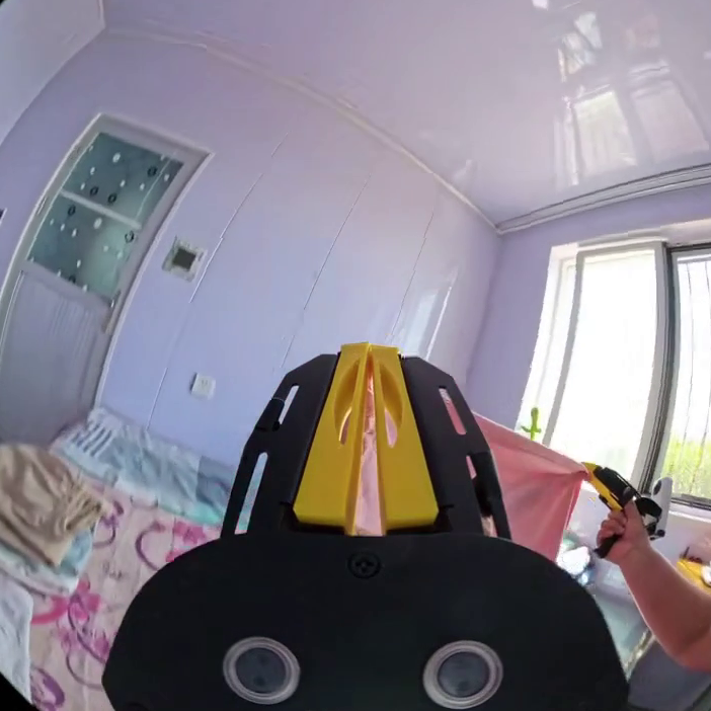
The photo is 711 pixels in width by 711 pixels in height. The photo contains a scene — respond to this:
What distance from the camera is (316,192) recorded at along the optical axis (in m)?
1.64

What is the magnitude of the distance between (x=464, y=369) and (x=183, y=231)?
2179mm

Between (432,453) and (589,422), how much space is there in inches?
75.02

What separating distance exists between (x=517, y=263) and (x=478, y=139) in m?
1.08

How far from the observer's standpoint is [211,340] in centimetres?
144.1

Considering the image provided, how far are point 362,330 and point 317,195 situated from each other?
91.6 cm

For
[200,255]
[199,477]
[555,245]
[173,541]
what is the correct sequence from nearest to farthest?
[173,541], [199,477], [200,255], [555,245]

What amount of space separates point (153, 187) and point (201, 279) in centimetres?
67.8

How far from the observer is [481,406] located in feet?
6.58

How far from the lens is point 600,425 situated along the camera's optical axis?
4.164 feet

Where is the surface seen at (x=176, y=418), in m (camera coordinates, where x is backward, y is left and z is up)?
(-1.361, 0.970, -0.347)

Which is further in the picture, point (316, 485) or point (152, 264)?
point (152, 264)

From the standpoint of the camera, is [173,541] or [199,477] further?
[199,477]

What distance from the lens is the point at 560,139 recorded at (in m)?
1.17

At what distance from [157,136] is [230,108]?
0.51 meters

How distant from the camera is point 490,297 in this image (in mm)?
2270

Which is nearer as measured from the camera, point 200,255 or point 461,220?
point 200,255

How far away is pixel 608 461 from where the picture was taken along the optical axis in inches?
45.63

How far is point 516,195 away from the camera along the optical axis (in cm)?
187.3

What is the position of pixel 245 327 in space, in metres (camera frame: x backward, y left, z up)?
(-1.513, 0.610, 0.150)

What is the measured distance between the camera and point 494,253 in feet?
7.69

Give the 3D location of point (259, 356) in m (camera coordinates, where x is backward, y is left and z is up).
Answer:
(-1.549, 0.536, -0.005)

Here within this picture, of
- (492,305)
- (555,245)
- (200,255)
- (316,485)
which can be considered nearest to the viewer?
(316,485)
